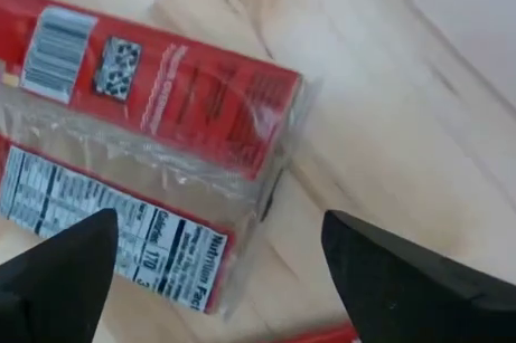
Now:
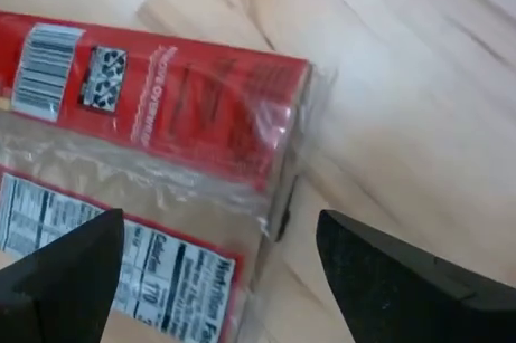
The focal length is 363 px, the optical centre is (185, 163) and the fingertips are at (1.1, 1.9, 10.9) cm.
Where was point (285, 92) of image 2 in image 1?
[281, 99]
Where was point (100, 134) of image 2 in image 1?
[111, 119]
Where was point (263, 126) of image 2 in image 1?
[260, 126]
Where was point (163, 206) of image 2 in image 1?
[167, 187]
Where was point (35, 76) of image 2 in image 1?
[48, 58]
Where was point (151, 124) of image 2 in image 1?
[160, 115]
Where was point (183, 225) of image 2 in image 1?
[183, 203]
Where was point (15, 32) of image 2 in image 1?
[25, 11]
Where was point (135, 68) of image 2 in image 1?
[148, 63]
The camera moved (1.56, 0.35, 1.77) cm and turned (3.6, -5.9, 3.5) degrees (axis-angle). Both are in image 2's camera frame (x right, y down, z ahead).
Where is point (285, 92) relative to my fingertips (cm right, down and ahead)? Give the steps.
Match in image 1: (281, 99)
Lens distortion: small
Corrected for the turn = (281, 99) rotated by (-3.6, 5.9, -3.5) degrees = (318, 114)
Disparity in x = 318 - 285 = 33 px
Pixels from centre = 318 - 185 = 133 px
Depth = (focal length * move right - pixels from centre * move ahead) / disparity = (363 * 1.56 - 133 * 1.77) / 33 = (566.28 - 235.41) / 33 = 330.87 / 33 = 10.0 cm
Right of the camera = (x - centre x) * depth / focal length = (285 - 185) * 10.0 / 363 = 2.8 cm
Down from the camera = (y - centre y) * depth / focal length = (92 - 163) * 10.0 / 363 = -2.0 cm
From the fingertips = (right, down, depth) - fingertips = (2.8, -2.0, 10.0) - (1.1, 1.9, 10.9) = (1.7, -3.9, -0.9) cm
Would closing now pinch that exact spot? no
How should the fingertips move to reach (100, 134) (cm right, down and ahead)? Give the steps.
Match in image 1: (111, 119)
Lens distortion: small
Corrected for the turn = (111, 119) rotated by (-3.6, 5.9, -3.5) degrees = (148, 146)
Disparity in x = 148 - 100 = 48 px
Pixels from centre = 148 - 185 = -37 px
Depth = (focal length * move right - pixels from centre * move ahead) / disparity = (363 * 1.56 - (-37) * 1.77) / 48 = (566.28 - (-65.49)) / 48 = 631.77 / 48 = 13.2 cm
Right of the camera = (x - centre x) * depth / focal length = (100 - 185) * 13.2 / 363 = -3.1 cm
Down from the camera = (y - centre y) * depth / focal length = (134 - 163) * 13.2 / 363 = -1.1 cm
From the fingertips = (right, down, depth) - fingertips = (-3.1, -1.1, 13.2) - (1.1, 1.9, 10.9) = (-4.2, -3.0, 2.3) cm
Would closing now pinch that exact spot? no
